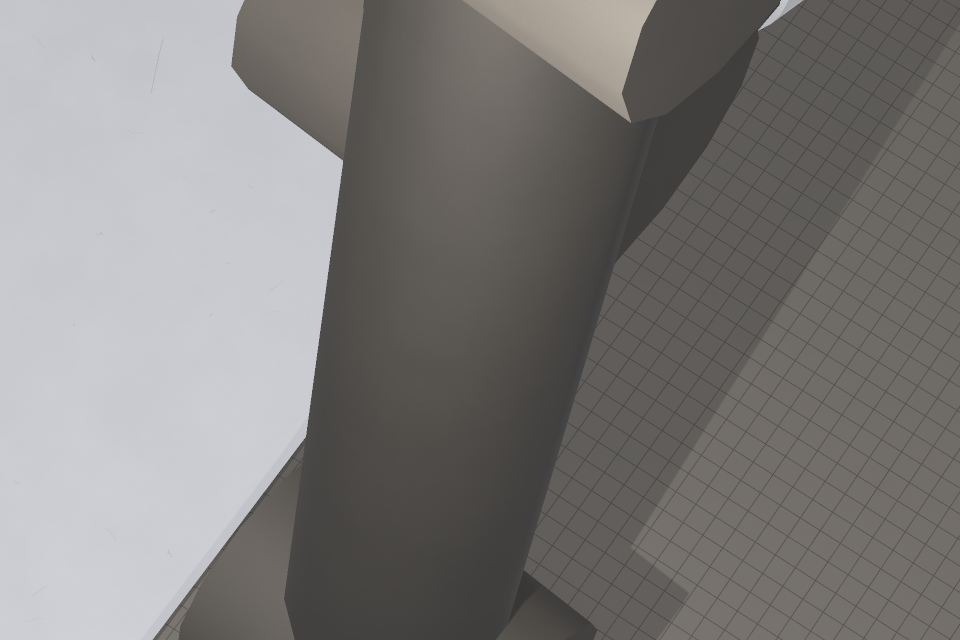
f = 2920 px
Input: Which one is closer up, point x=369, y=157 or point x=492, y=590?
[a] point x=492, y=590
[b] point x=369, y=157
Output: b
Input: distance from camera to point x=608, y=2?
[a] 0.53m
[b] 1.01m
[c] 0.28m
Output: a
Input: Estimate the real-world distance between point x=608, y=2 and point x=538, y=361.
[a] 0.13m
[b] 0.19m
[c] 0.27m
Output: b
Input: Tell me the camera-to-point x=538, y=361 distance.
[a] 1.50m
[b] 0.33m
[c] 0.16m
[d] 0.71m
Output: d
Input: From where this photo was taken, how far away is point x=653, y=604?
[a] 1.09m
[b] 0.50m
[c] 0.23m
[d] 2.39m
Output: a
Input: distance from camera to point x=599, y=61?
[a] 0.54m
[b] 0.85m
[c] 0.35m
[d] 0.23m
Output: a
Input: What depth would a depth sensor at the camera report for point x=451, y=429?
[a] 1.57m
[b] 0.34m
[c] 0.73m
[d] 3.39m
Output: c
